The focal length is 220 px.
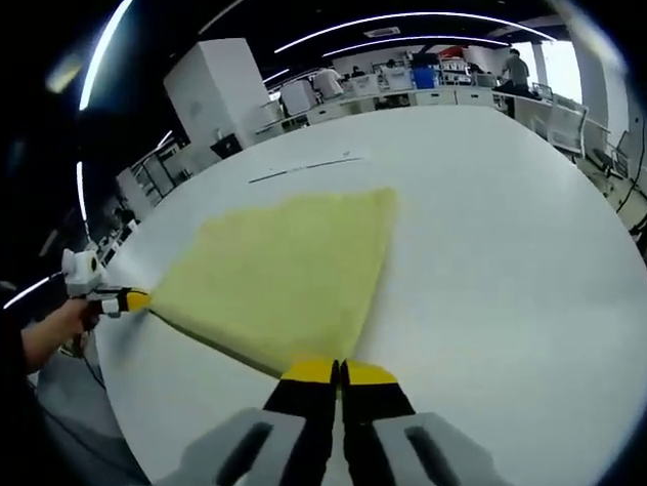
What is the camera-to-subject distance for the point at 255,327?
16.1cm

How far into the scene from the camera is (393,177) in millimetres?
281

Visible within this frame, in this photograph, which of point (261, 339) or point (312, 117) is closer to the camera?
point (261, 339)

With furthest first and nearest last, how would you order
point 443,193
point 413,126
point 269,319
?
point 413,126 > point 443,193 > point 269,319

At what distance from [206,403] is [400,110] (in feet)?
3.186

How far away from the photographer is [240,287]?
20.7 cm

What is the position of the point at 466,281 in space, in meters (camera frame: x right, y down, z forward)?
(0.104, 0.026, 0.131)

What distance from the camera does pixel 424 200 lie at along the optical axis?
8.64 inches

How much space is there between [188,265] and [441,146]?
0.485 metres

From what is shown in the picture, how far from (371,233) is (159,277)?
39.9 centimetres

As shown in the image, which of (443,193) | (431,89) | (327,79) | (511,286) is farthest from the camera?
(327,79)

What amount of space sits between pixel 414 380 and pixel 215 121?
124.09 inches

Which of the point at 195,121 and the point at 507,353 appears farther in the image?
the point at 195,121

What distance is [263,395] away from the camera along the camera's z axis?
11.8cm

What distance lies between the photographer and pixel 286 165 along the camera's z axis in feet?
1.669

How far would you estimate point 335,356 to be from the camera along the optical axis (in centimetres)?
12.1

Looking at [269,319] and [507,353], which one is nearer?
[507,353]

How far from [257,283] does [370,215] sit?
13.7 cm

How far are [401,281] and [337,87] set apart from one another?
4373 mm

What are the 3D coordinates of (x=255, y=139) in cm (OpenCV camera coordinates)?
(-92.9, -140.3, 259.0)

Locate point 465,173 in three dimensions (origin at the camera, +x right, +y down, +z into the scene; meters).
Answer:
(0.188, -0.097, 0.235)

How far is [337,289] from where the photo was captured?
0.162m

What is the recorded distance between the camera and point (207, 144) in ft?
8.287
